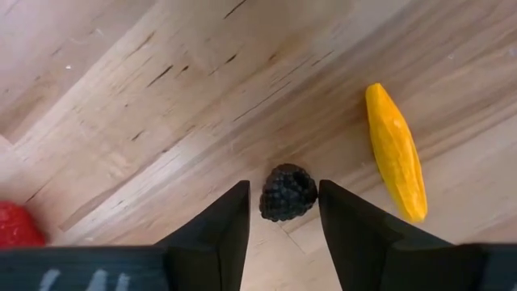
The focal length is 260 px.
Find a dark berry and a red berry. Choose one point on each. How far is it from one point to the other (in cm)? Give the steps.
Dark berry: at (287, 192), depth ≈ 10.8 cm
Red berry: at (14, 226), depth ≈ 12.4 cm
Offset across the image ≈ 13.0 cm
Depth offset = 12.4 − 10.8 = 1.6 cm
Total distance = √(offset across the image² + depth offset²) = √(13.0² + 1.6²) = 13.1 cm
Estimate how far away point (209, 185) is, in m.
0.129
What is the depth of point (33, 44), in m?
0.107
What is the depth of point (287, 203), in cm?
10.9
